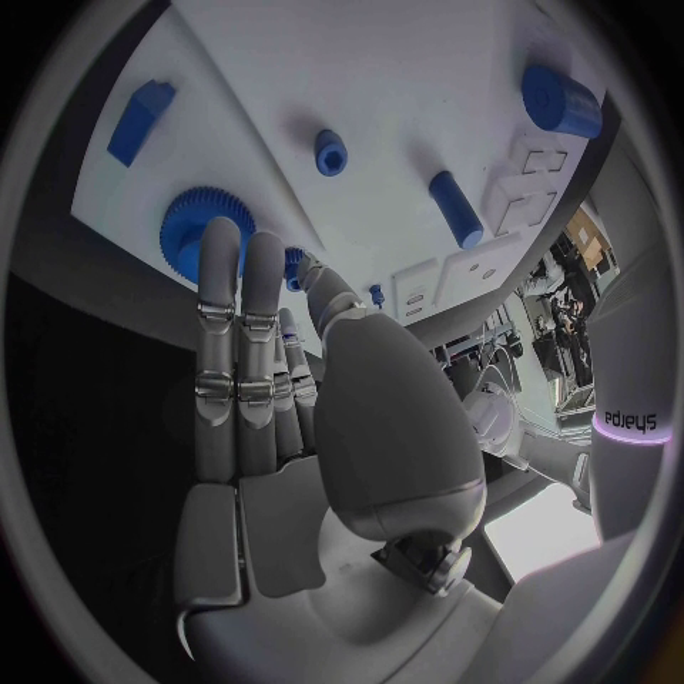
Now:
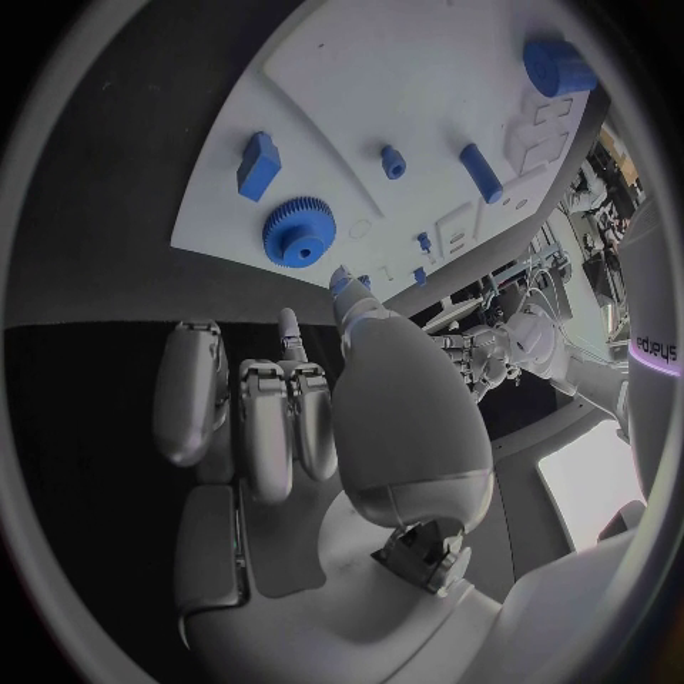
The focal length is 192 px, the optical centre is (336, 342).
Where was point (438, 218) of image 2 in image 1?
[395, 270]
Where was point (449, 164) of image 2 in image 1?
[413, 194]
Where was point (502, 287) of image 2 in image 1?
[454, 358]
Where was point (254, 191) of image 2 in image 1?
[123, 150]
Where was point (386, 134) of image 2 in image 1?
[326, 111]
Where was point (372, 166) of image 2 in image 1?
[302, 156]
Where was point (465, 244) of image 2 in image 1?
[423, 309]
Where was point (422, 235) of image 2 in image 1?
[375, 288]
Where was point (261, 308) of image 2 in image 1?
[176, 328]
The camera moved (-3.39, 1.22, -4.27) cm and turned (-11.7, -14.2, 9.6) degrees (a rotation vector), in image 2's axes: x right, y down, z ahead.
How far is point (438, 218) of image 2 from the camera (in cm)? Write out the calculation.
Same point in image 1: (395, 270)
Lens distortion: too large to triangulate
Estimated depth ≈ 19.4 cm
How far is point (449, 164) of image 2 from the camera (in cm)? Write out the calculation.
Same point in image 1: (413, 194)
Lens distortion: too large to triangulate
Estimated depth ≈ 11.0 cm
